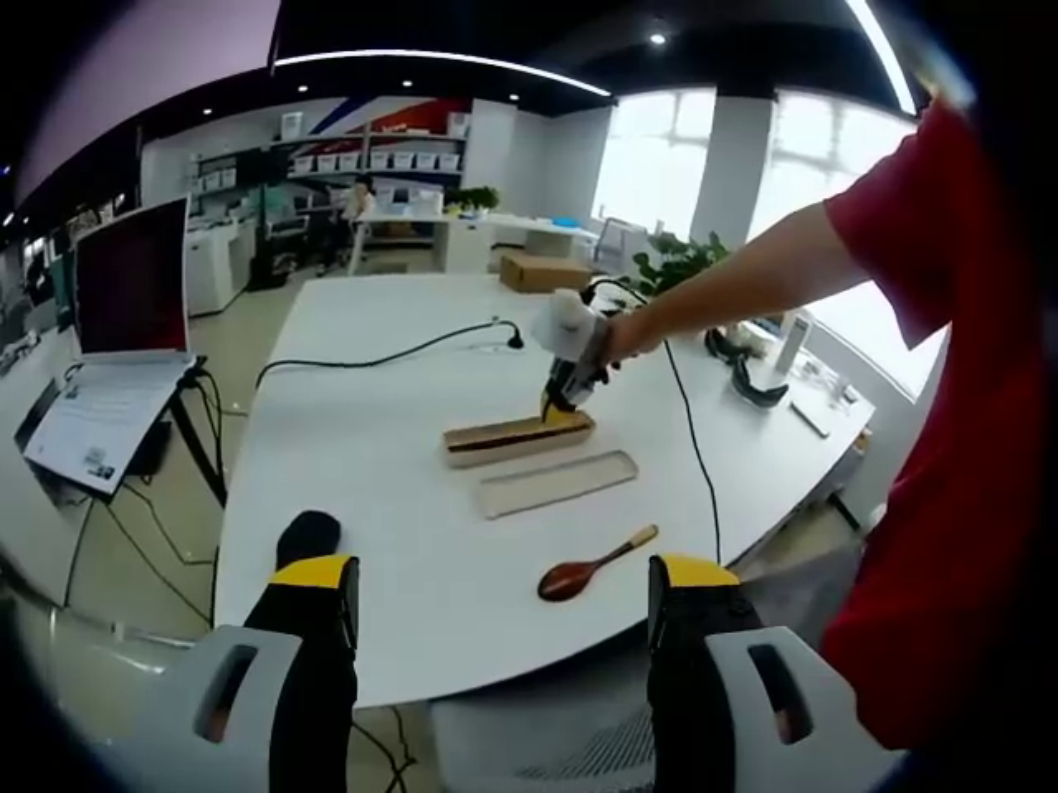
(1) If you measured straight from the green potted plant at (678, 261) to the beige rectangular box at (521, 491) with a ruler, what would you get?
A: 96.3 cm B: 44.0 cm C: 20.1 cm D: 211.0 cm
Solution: A: 96.3 cm
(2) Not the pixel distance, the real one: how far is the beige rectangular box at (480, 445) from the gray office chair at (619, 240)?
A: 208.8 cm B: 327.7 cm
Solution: B: 327.7 cm
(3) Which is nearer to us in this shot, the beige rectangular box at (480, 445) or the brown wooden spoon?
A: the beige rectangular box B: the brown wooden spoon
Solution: B: the brown wooden spoon
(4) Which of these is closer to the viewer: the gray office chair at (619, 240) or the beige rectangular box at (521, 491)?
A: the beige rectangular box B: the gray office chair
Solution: A: the beige rectangular box
